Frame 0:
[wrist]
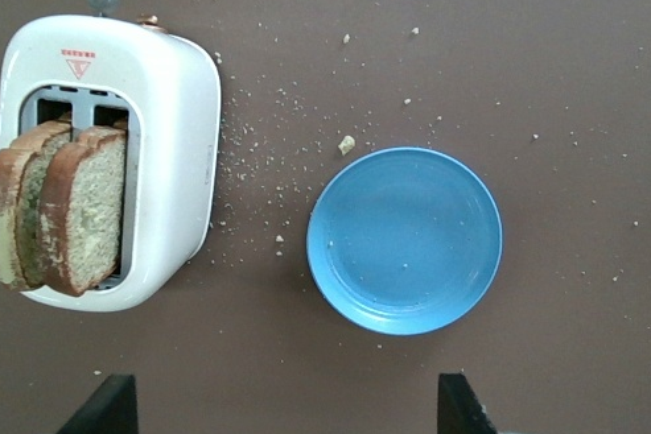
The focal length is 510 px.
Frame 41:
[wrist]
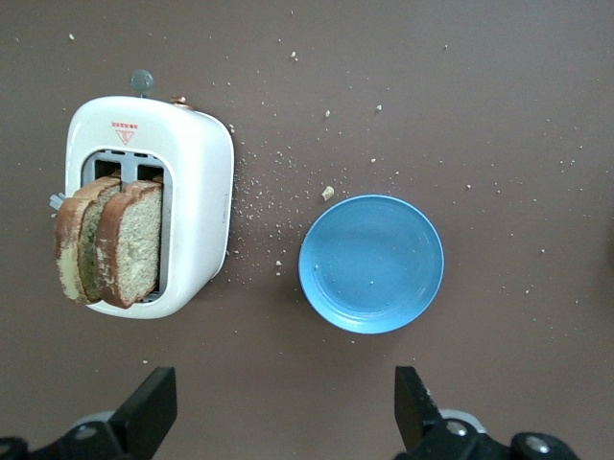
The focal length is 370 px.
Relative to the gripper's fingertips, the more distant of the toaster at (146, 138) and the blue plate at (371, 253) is the blue plate.
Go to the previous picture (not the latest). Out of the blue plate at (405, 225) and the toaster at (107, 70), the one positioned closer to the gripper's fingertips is the toaster.
